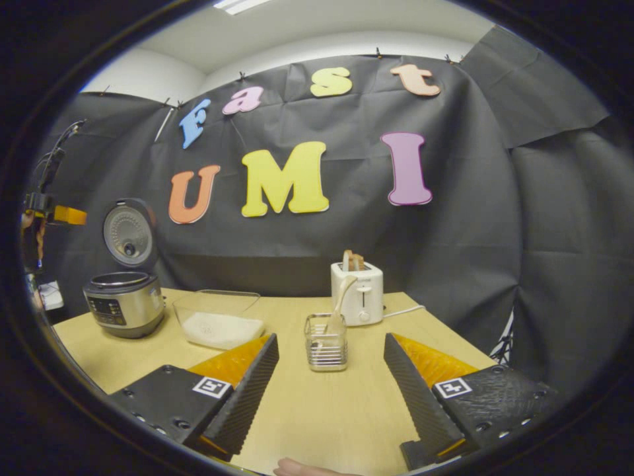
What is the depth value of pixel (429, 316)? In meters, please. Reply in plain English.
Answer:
The range from the camera to pixel (429, 316) is 0.515 m.
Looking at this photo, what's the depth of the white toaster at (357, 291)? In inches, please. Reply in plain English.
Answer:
The estimated depth of the white toaster at (357, 291) from the camera is 19.3 in.
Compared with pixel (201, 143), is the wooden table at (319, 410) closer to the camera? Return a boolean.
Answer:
True
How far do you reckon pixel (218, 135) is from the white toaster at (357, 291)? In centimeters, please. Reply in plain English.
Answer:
Measured point to point, pixel (218, 135) and the white toaster at (357, 291) are 101.7 cm apart.
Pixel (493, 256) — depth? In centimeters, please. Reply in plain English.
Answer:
The distance between the lens and pixel (493, 256) is 56.6 cm.
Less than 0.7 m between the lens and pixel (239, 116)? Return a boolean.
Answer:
False
